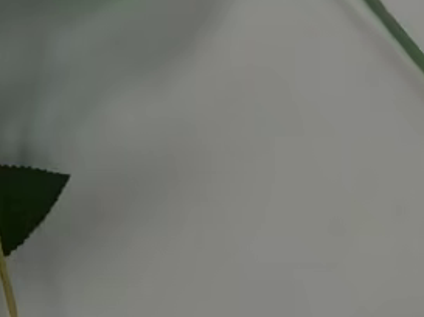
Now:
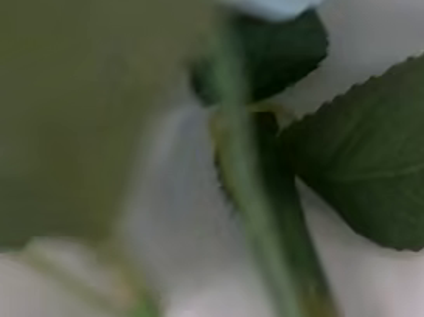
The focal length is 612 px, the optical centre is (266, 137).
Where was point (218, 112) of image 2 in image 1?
out of view
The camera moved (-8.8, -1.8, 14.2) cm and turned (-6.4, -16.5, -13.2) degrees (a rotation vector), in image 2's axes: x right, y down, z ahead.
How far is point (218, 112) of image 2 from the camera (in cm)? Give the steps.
Match in image 1: out of view, so can't triangulate
Depth ≈ 13.0 cm
